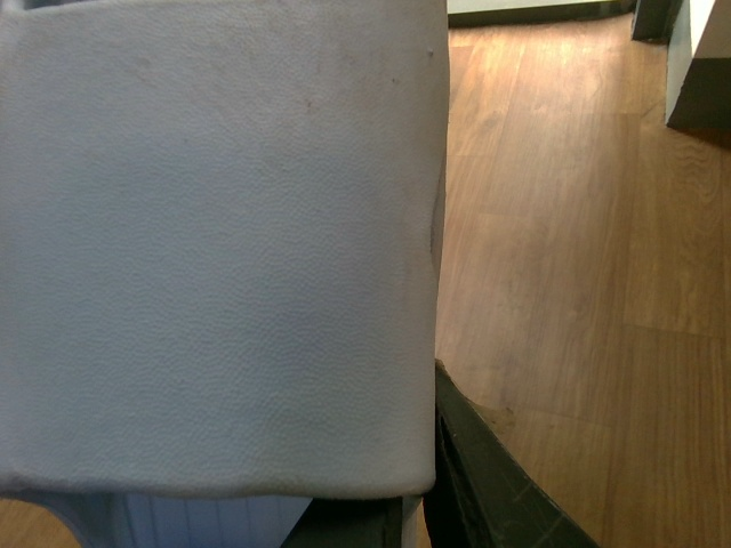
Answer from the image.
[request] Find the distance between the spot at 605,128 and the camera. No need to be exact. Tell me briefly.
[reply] Around 710 mm.
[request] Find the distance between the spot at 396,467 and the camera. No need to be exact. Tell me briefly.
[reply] Around 65 mm.
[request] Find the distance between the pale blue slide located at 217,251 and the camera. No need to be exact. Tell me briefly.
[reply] Around 58 mm.
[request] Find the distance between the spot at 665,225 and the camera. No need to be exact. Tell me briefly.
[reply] Around 588 mm.
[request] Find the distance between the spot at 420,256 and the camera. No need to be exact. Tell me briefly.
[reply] Around 71 mm.
